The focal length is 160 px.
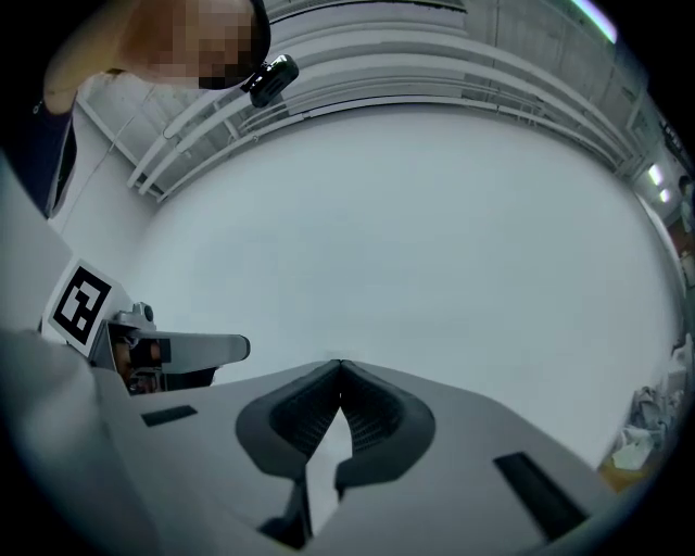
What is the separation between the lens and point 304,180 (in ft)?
1.788

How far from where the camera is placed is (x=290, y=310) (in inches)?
13.95

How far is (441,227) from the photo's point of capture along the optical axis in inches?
14.41

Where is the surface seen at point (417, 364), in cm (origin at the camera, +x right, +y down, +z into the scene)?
(12.7, 15.7, 26.6)

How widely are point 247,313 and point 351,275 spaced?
27.9cm

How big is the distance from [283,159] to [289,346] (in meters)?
0.827

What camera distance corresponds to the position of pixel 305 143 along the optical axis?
699 mm

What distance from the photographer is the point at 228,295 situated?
15.95 inches

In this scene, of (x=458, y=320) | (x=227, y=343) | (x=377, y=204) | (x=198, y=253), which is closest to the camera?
(x=227, y=343)

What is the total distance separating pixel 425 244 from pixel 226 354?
0.396 m

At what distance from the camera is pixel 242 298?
0.393 metres

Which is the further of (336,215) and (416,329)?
(336,215)

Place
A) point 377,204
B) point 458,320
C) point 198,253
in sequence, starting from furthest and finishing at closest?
point 198,253, point 377,204, point 458,320

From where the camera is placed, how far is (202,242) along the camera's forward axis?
54.0 centimetres

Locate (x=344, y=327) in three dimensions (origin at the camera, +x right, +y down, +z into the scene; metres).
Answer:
(-0.006, 0.098, 0.318)

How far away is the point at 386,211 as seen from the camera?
1.362ft

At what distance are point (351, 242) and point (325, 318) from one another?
19.0 centimetres

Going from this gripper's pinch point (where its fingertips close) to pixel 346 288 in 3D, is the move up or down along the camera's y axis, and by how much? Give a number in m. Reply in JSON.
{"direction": "up", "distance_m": 0.031}

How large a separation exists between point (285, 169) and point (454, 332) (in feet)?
2.698

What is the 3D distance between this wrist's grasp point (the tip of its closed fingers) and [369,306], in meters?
0.224

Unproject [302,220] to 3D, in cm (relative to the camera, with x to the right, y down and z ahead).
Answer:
(-13.3, -16.8, 45.8)

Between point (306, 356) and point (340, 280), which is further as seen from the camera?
point (340, 280)

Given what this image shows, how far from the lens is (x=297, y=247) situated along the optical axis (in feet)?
1.384

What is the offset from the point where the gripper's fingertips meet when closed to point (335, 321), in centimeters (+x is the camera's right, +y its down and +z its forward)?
(-1.9, 3.6, 21.9)

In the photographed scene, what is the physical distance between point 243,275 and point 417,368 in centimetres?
48.3

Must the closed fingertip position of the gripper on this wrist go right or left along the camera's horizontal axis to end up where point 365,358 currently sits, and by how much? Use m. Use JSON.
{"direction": "right", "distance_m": 0.040}
